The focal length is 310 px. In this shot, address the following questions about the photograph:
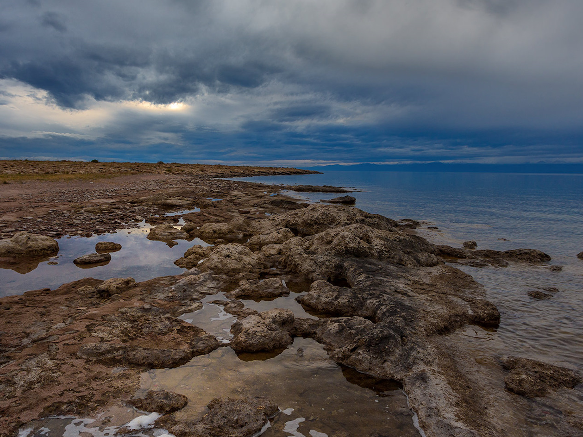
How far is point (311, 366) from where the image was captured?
22.3 ft

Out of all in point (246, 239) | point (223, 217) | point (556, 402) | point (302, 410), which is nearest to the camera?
point (302, 410)

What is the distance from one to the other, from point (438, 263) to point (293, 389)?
37.7 ft

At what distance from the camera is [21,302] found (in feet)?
25.0

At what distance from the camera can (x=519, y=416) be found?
19.7 ft

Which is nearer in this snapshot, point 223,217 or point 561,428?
point 561,428

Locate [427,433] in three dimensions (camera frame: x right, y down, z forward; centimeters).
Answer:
(205, 339, 528)

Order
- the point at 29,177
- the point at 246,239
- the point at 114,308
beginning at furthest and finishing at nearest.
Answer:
the point at 29,177, the point at 246,239, the point at 114,308

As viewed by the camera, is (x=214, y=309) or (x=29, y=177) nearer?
(x=214, y=309)

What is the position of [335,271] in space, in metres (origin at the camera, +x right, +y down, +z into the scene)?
(1.47, 2.00, 11.94)

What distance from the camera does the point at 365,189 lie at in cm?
7977

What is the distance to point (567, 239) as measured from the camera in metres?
25.6

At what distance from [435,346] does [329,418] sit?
12.7 feet

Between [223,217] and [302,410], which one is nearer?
[302,410]

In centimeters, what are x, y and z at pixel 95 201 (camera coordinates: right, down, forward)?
(-1675, -138, 2438)

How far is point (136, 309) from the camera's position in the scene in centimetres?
783

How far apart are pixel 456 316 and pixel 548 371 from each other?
2.40 meters

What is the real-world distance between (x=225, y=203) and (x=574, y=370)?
26.4 meters

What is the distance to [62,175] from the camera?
162ft

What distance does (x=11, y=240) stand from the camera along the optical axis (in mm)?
11155

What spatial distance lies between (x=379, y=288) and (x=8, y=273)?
1241 cm

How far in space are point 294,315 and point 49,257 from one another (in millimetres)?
10187

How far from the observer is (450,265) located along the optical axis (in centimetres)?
1669
